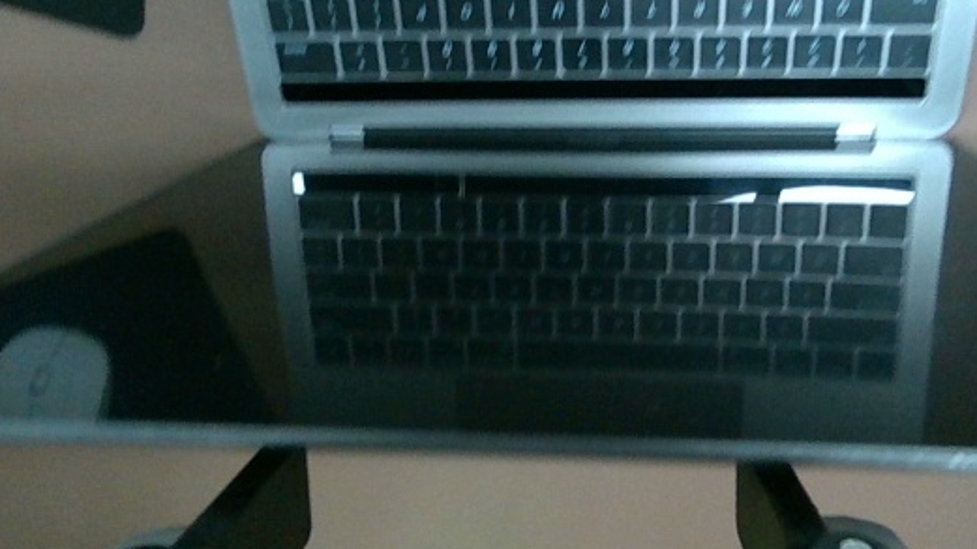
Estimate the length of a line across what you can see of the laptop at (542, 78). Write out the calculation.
True size ≈ 30.2 cm
Edges: (248, 78), (966, 78)
Size in the image = 966 - 248 = 718 px
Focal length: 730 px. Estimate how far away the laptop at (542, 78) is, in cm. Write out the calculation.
Distance from the camera = focal length · true size / size in the image = 730 · 30.2 / 718 = 30.7 cm
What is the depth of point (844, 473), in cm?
38.5
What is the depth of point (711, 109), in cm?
30.5
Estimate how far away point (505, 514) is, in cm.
41.8
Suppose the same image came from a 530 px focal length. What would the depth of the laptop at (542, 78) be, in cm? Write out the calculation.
Distance from the camera = focal length · true size / size in the image = 530 · 30.2 / 718 = 22.3 cm
